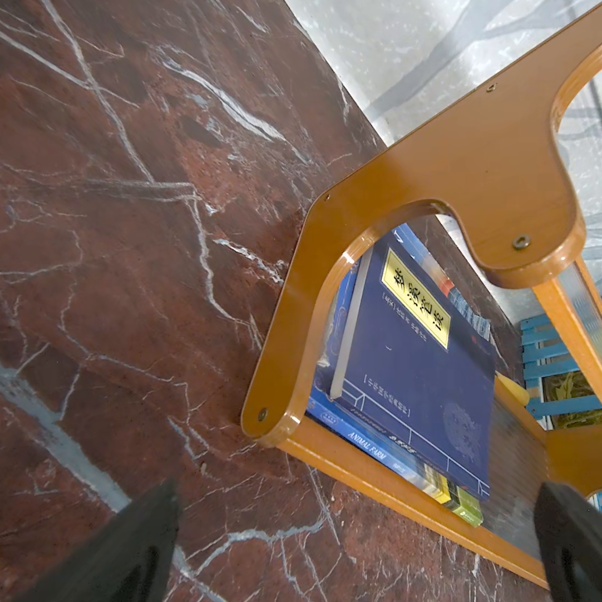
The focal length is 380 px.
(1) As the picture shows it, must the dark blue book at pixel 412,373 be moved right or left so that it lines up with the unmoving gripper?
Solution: Left.
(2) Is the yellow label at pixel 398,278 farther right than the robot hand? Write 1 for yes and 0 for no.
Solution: 1
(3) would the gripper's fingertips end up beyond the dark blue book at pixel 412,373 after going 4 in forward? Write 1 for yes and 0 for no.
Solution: 0
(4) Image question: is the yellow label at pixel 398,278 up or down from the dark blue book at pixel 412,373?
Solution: Up.
